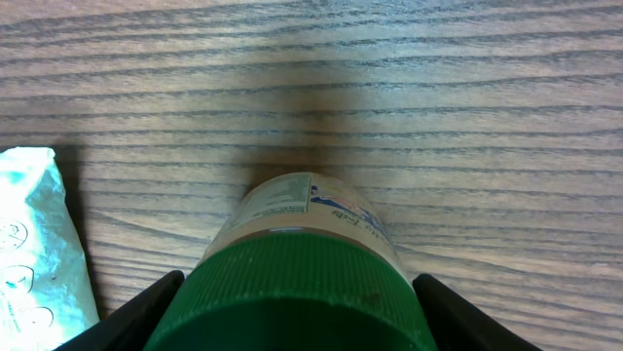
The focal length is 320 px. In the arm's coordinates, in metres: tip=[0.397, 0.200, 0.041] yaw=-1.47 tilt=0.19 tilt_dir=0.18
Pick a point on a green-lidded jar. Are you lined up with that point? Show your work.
Green-lidded jar: at (297, 286)
Spot straight below the gripper: (310, 227)
Gap right in the picture ≈ -0.001 m
Gap up in the picture ≈ 0.020 m (measured parallel to the ground, though from here the point appears below the landing spot)
Picture right, in the arm's axes = (cos(yaw), sin(yaw)) = (cos(-1.47), sin(-1.47)) = (0.101, -0.995)
Picture up, in the arm's axes = (-sin(yaw), cos(yaw)) = (0.995, 0.101)
Move = gap right · picture right + gap up · picture up = -0.001 · (0.101, -0.995) + 0.020 · (0.995, 0.101) = (0.020, 0.003) m
Goal = tip + move = (0.397, 0.200) + (0.020, 0.003) = (0.417, 0.203) m
Length of the move = √(0.020² + 0.003²) = 0.02022 m
Lined up (within 0.02 m)? 0.02022 ≥ 0.02, so no
